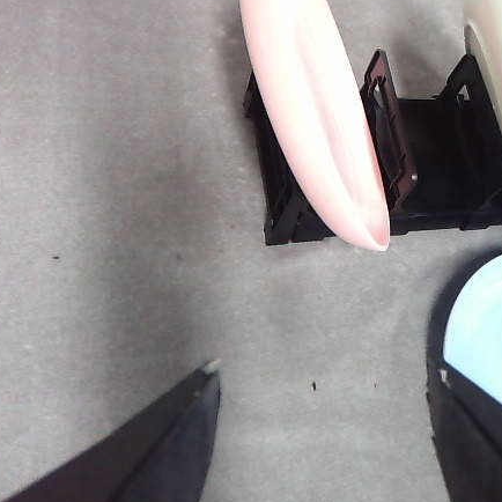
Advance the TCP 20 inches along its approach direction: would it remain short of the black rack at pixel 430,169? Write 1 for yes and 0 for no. 0
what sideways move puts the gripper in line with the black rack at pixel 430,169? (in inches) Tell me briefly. 3.3 inches to the right or so.
